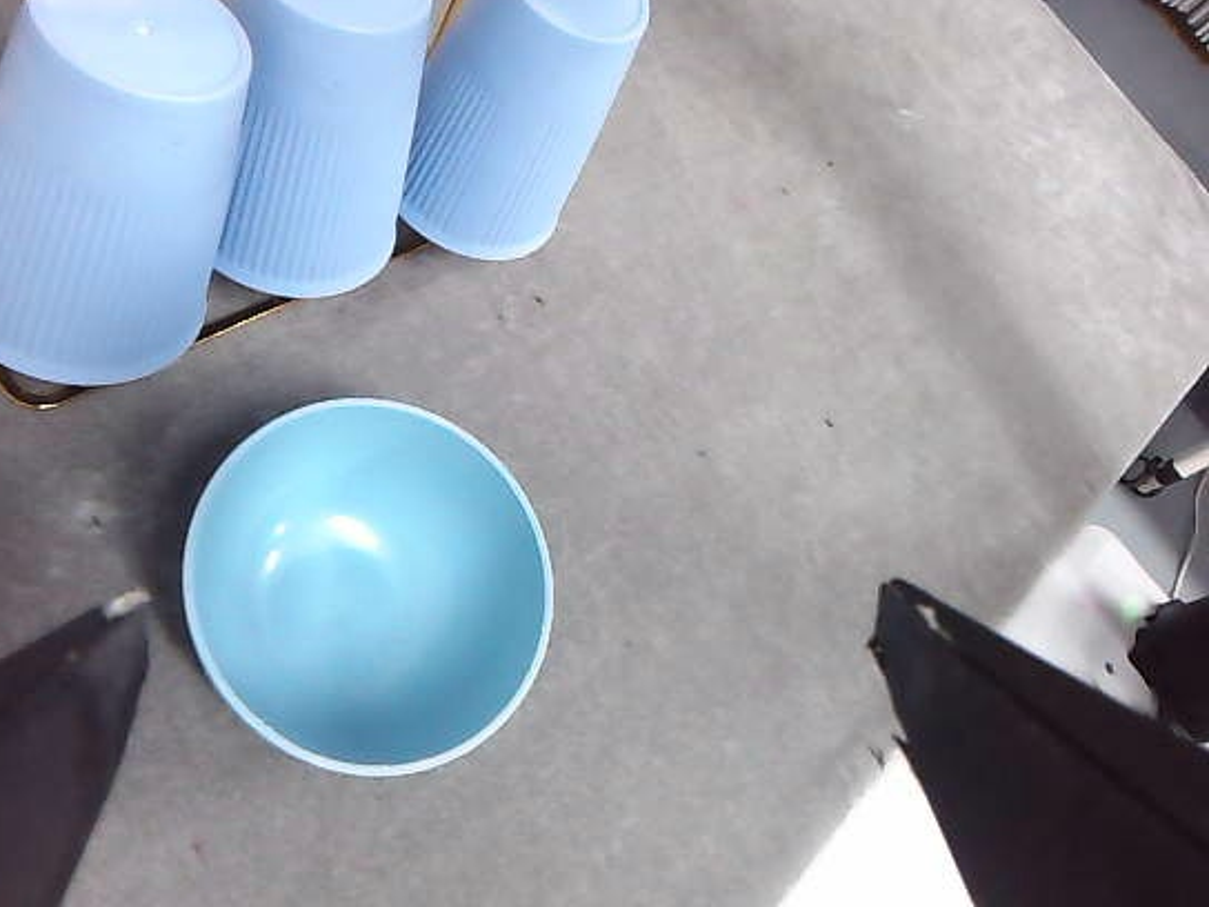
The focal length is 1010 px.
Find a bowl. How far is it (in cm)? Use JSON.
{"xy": [367, 567], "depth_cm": 36.9}
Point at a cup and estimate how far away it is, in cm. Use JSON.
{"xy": [70, 267], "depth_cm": 28.7}
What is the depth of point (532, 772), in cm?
37.1
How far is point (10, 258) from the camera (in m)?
0.289
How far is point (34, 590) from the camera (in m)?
0.332
